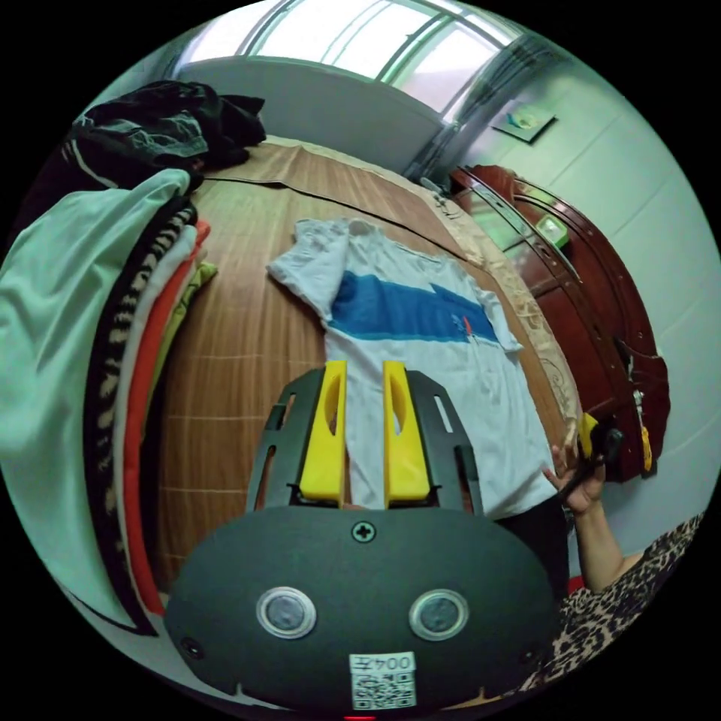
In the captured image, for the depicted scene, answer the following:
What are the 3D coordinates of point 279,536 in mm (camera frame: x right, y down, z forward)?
(-23, 45, 43)

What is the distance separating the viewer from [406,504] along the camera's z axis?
6.1 centimetres

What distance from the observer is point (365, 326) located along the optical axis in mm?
386

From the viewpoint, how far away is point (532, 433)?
50.4cm

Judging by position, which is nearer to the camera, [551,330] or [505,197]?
[551,330]

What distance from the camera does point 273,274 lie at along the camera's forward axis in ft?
1.10

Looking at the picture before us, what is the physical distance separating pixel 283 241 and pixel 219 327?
25.8 centimetres

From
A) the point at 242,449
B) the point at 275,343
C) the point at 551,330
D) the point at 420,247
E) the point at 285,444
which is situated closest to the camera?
the point at 285,444

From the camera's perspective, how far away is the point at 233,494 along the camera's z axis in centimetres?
18.5

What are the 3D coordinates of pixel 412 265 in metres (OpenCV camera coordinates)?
(0.144, -0.302, 0.586)

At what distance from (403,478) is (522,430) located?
0.62 meters

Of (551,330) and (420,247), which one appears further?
(551,330)

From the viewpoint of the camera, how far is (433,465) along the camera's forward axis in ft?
0.22

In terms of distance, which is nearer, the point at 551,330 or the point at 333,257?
the point at 333,257

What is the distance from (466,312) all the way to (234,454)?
0.69m

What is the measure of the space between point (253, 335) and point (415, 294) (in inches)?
15.95

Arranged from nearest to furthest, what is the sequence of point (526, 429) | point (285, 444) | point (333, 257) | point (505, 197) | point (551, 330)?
1. point (285, 444)
2. point (333, 257)
3. point (526, 429)
4. point (551, 330)
5. point (505, 197)

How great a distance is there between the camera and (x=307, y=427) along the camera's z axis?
80 millimetres

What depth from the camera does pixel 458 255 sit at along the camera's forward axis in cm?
87.6

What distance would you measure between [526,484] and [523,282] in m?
1.16

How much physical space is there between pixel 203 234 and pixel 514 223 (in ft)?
5.95

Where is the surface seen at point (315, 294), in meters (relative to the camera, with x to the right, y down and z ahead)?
(-0.082, -0.119, 0.336)

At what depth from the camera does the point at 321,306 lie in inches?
12.89
